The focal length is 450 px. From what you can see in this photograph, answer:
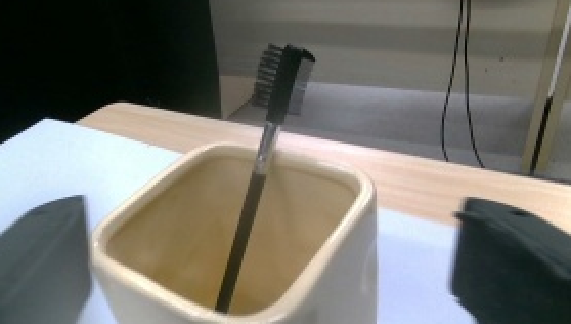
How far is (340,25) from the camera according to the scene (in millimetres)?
1439

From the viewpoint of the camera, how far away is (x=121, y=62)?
1302 mm

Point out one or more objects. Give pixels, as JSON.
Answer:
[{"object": "comb-headed brush", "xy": [279, 89]}]

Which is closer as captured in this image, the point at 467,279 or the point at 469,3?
the point at 467,279

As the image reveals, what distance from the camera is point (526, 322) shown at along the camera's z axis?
0.08 metres

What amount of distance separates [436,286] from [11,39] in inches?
44.18

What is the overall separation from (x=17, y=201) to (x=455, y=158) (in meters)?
1.39

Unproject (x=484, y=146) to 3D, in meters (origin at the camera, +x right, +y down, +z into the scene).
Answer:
(0.608, -0.044, 1.467)

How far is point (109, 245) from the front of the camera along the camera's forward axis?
146 millimetres

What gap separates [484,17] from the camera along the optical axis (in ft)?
4.09

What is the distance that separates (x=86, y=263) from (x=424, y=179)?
1.055ft

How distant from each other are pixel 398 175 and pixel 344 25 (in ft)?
3.74

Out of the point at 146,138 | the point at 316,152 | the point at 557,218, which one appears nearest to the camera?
the point at 557,218

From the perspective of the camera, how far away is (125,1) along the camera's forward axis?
1194 millimetres

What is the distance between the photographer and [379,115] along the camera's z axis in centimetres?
156.1

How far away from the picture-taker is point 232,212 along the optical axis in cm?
19.9

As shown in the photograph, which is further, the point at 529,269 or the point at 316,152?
the point at 316,152

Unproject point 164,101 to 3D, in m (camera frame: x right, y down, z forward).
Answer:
(-0.371, -0.184, 1.340)
